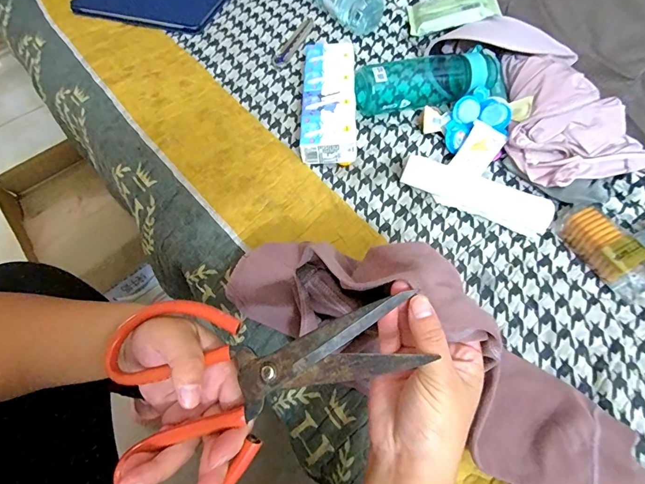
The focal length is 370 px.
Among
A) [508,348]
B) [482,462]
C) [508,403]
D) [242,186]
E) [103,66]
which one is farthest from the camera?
[103,66]

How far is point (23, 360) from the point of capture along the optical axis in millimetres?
271

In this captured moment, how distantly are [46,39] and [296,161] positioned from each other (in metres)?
0.509

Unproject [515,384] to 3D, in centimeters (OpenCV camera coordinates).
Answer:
(19.6, 14.4, 39.3)

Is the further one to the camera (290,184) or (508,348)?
(290,184)

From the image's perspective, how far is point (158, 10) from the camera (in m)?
0.637

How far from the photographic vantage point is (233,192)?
465 mm

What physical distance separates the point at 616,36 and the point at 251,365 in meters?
0.693

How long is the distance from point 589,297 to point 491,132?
244 mm

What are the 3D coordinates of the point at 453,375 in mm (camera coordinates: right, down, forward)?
(80, 82, 235)

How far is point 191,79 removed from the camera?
0.544 m

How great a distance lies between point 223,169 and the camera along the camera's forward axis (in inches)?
18.80

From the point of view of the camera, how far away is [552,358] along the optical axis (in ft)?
1.386

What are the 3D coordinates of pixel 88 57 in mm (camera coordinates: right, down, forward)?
(-368, -290, 551)

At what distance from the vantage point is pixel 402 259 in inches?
10.55

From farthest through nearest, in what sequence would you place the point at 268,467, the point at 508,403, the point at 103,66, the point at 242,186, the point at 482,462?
1. the point at 268,467
2. the point at 103,66
3. the point at 242,186
4. the point at 508,403
5. the point at 482,462

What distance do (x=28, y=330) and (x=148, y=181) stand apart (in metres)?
0.248

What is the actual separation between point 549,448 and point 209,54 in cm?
66.3

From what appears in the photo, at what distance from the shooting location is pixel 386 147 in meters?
0.540

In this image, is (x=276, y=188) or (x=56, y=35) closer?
(x=276, y=188)

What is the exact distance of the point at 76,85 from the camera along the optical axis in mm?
541

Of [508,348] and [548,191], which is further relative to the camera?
[548,191]

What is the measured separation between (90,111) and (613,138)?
73.7 centimetres
